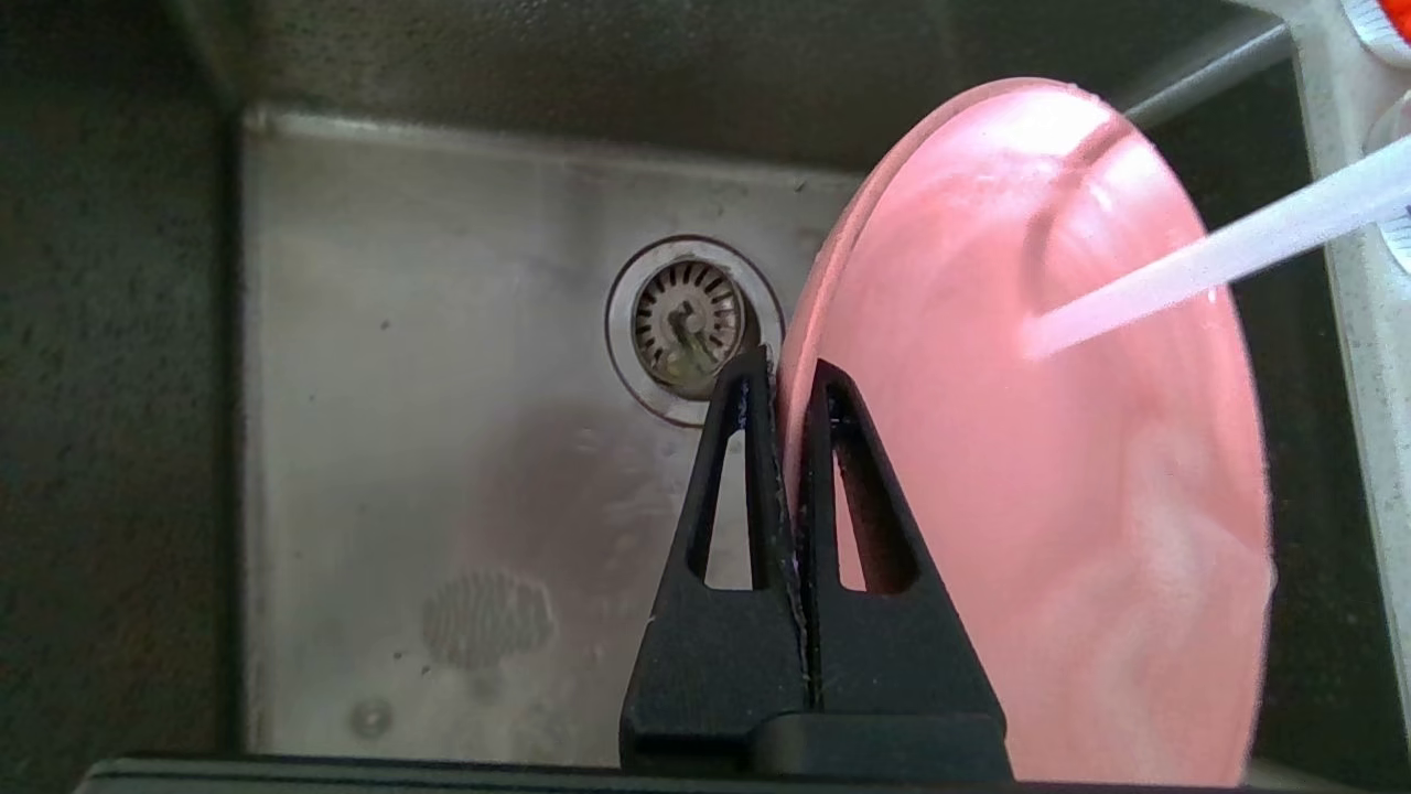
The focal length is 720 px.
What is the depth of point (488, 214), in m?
0.354
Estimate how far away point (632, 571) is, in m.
0.385
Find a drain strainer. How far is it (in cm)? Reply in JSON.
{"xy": [692, 307], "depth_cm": 40.3}
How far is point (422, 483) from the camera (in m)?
0.346
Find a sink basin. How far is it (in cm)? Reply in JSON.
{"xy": [349, 437], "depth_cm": 33.4}
